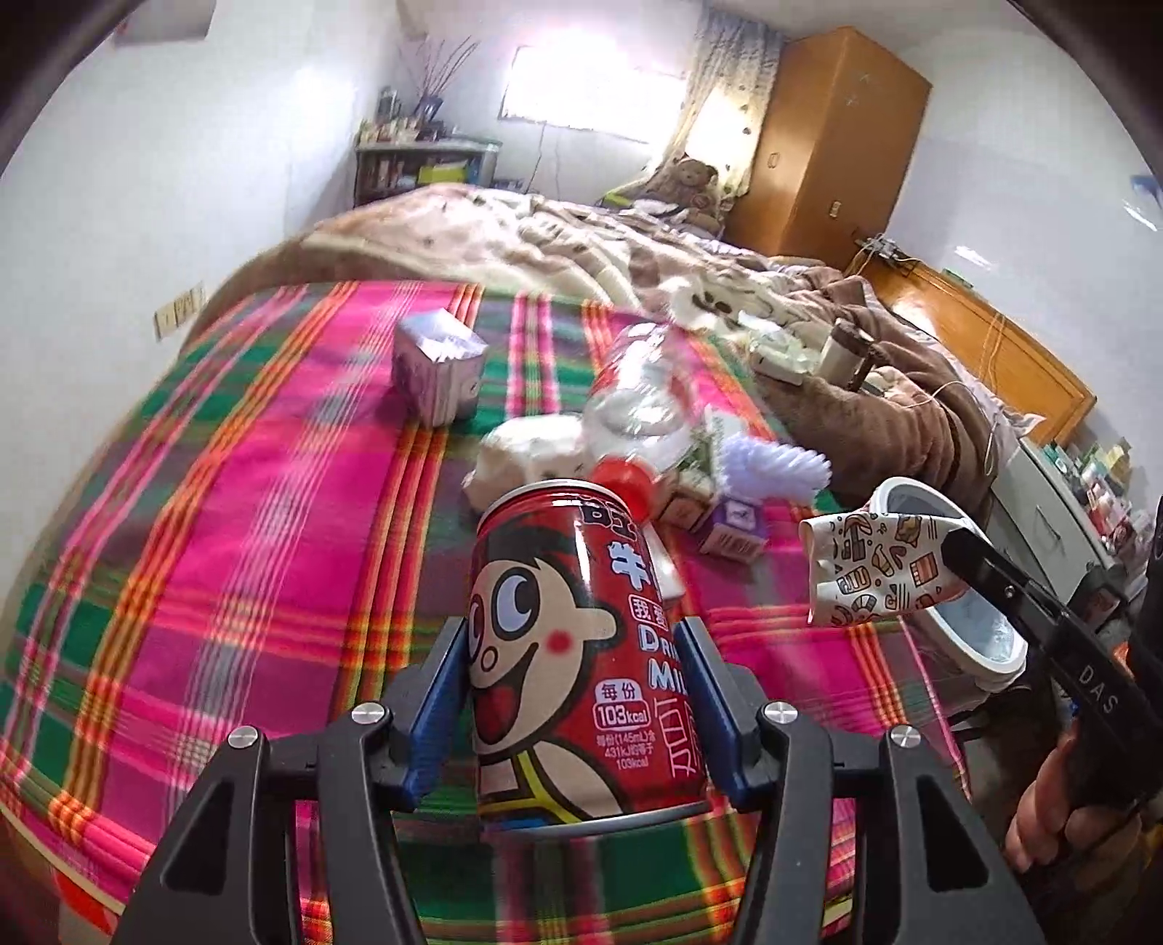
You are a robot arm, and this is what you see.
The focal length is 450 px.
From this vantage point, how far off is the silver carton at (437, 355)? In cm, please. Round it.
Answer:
24 centimetres
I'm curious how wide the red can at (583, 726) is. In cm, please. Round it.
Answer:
5 centimetres
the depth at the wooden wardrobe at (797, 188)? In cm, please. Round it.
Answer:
151 centimetres
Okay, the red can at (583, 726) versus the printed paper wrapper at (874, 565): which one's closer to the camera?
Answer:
The red can
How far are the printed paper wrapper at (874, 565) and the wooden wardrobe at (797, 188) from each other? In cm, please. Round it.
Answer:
224 centimetres
